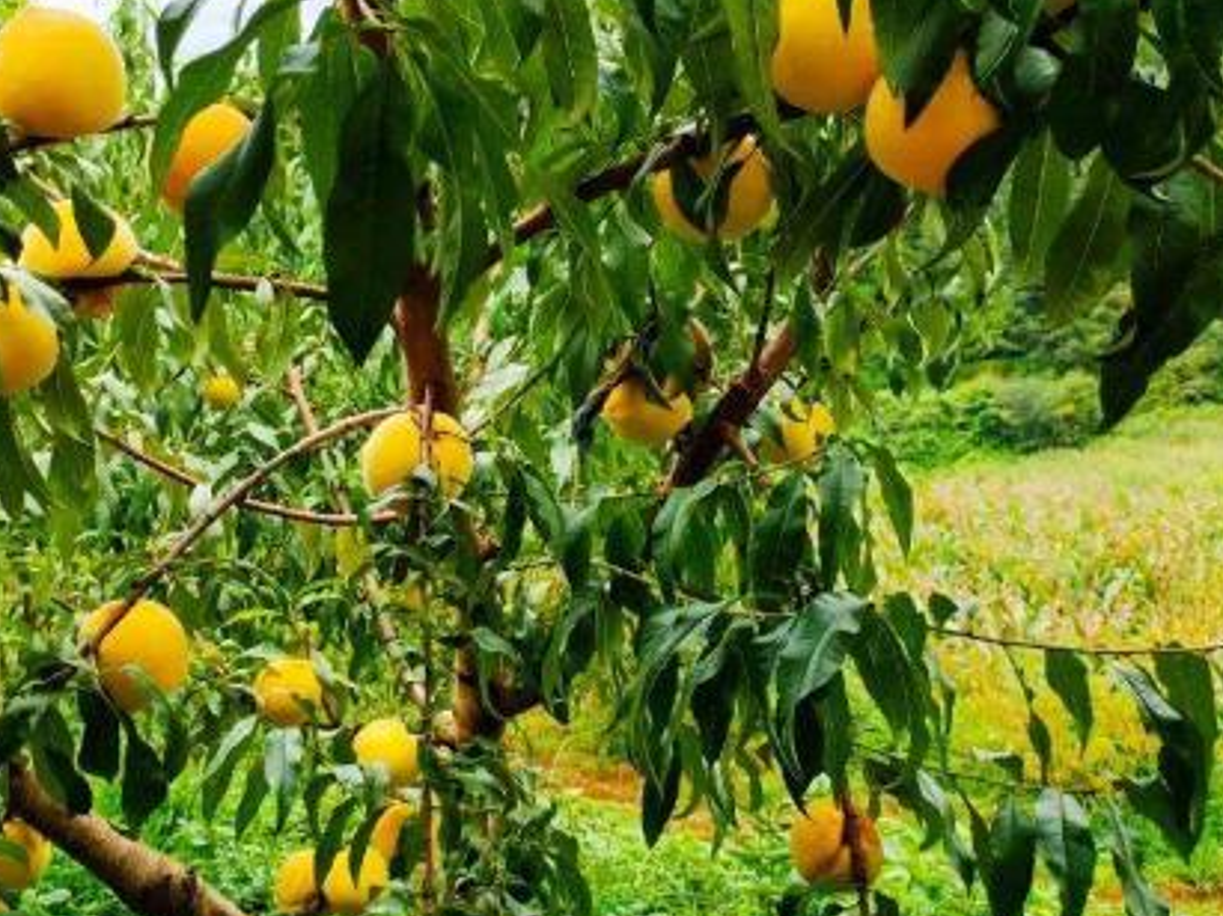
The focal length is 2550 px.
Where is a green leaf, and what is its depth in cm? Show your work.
Position in the image: (370, 212)
Edge pixels: (355, 358), (385, 63)
Size in the image = sqrt((385 - 355)^2 + (358 - 63)^2) = 297 px
True size: about 13.2 cm
Depth = focal length * true size / size in the image = 2550 * 13.2 / 297 = 113.3 cm
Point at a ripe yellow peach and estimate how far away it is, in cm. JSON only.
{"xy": [822, 43], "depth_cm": 129.3}
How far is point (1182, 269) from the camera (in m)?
1.184
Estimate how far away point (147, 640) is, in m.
1.825
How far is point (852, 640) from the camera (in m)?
1.439
